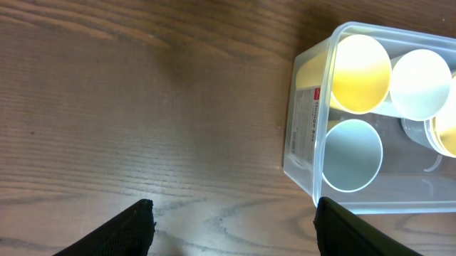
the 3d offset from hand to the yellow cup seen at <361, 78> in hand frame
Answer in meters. Right by 0.138 m, up by 0.016 m and forward by 0.175 m.
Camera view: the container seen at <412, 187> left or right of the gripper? Right.
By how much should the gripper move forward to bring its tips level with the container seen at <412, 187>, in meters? ~0.211 m.
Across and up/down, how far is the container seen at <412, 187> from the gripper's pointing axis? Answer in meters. Right by 0.278 m and down by 0.160 m.
